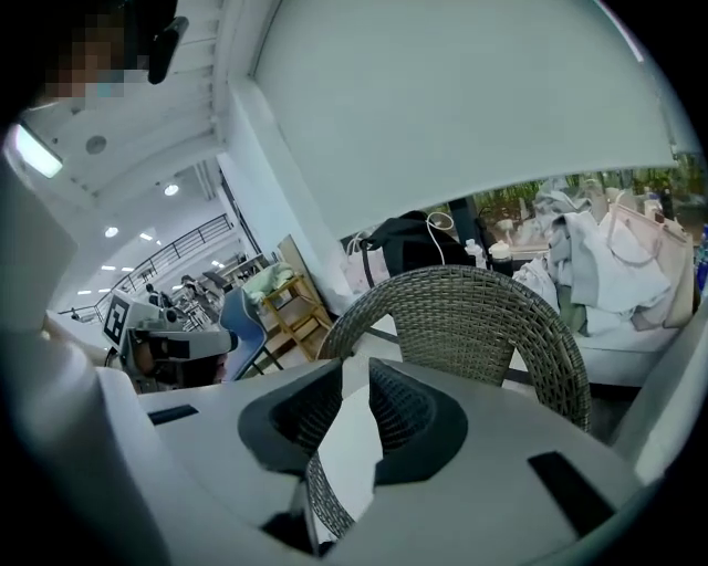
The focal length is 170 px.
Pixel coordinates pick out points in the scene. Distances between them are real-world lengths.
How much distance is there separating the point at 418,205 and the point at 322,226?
760mm

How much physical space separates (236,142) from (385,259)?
2019 mm

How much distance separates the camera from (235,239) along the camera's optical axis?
546.6 centimetres

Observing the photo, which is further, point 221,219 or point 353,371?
point 221,219

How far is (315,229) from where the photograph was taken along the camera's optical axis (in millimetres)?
1191

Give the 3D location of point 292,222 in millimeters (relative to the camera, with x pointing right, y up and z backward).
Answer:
(-459, 444, -1202)

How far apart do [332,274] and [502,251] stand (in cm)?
106.5

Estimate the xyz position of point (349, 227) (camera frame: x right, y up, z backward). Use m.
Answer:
(-0.024, 0.358, -1.088)

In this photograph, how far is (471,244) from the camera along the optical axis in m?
0.546

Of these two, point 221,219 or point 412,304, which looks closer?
point 412,304

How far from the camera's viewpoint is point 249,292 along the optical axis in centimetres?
105.8

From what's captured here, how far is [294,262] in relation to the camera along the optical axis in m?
1.672

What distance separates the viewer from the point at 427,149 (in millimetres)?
497

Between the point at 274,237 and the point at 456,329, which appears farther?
the point at 274,237

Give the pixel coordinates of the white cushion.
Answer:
[349,443]

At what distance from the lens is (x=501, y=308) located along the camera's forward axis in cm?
20.7

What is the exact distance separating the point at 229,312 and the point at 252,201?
1.406 metres

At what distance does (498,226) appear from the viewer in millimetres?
679
